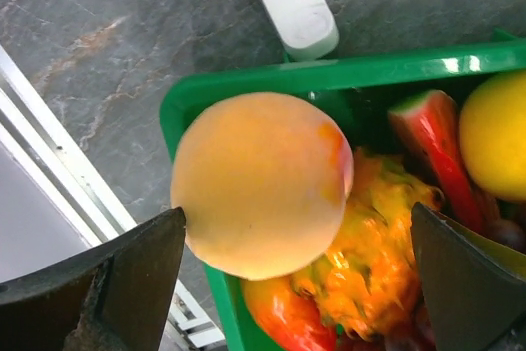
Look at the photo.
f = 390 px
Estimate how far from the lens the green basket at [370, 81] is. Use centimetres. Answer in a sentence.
The camera sees the green basket at [370, 81] at a depth of 18.1 cm.
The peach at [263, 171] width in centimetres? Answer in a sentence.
Width-wise, the peach at [263, 171] comes in at 6.9 cm.
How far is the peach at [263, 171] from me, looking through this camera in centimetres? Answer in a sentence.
By my estimate, the peach at [263, 171] is 13.9 cm from the camera.
